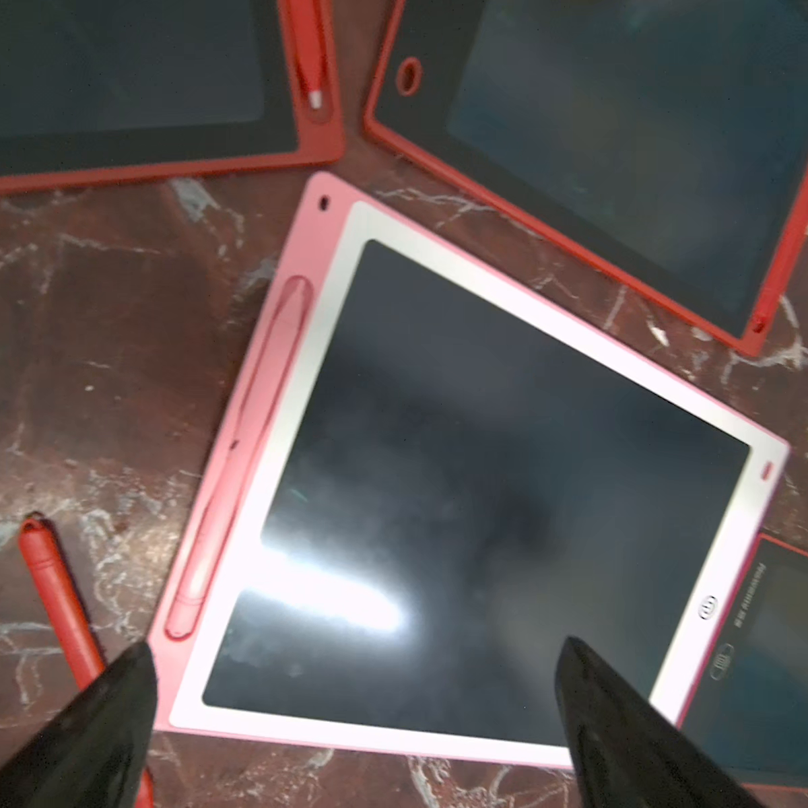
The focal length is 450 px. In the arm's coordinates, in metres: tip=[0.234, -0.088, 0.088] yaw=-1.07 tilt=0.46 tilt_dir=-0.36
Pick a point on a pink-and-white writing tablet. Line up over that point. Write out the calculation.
Pink-and-white writing tablet: at (493, 448)
Spot straight below the gripper: (284, 517)
Error right in the picture ≈ 0.086 m
Error up in the picture ≈ 0.017 m
Picture right, in the arm's axes = (cos(yaw), sin(yaw)) = (cos(-1.07), sin(-1.07)) = (0.480, -0.877)
Picture up, in the arm's axes = (-sin(yaw), cos(yaw)) = (0.877, 0.480)
Move = error right × picture right + error up × picture up = 0.086 × (0.480, -0.877) + 0.017 × (0.877, 0.480) = (0.056, -0.067) m
New position = tip + move = (0.234, -0.088) + (0.056, -0.067) = (0.290, -0.155) m
Distance to move = √(0.056² + (-0.067)²) = 0.087 m
Lined up already (within 0.02 m)? 0.087 ≥ 0.02, so no
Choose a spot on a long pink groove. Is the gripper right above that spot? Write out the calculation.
Long pink groove: at (242, 461)
Spot straight below the gripper: (284, 517)
Error right in the picture ≈ -0.014 m
Error up in the picture ≈ 0.022 m
Picture right, in the arm's axes = (cos(yaw), sin(yaw)) = (cos(-1.07), sin(-1.07)) = (0.480, -0.877)
Picture up, in the arm's axes = (-sin(yaw), cos(yaw)) = (0.877, 0.480)
Move = error right × picture right + error up × picture up = -0.014 × (0.480, -0.877) + 0.022 × (0.877, 0.480) = (0.013, 0.023) m
New position = tip + move = (0.234, -0.088) + (0.013, 0.023) = (0.247, -0.065) m
Distance to move = √(0.013² + 0.023²) = 0.026 m
Lined up (within 0.02 m)? 0.026 ≥ 0.02, so no
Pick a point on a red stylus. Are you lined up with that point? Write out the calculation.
Red stylus: at (60, 601)
Spot straight below the gripper: (284, 517)
Error right in the picture ≈ -0.071 m
Error up in the picture ≈ -0.016 m
Picture right, in the arm's axes = (cos(yaw), sin(yaw)) = (cos(-1.07), sin(-1.07)) = (0.480, -0.877)
Picture up, in the arm's axes = (-sin(yaw), cos(yaw)) = (0.877, 0.480)
Move = error right × picture right + error up × picture up = -0.071 × (0.480, -0.877) + (-0.016) × (0.877, 0.480) = (-0.048, 0.055) m
New position = tip + move = (0.234, -0.088) + (-0.048, 0.055) = (0.186, -0.033) m
Distance to move = √((-0.048)² + 0.055²) = 0.073 m
Lined up (within 0.02 m)? 0.073 ≥ 0.02, so no
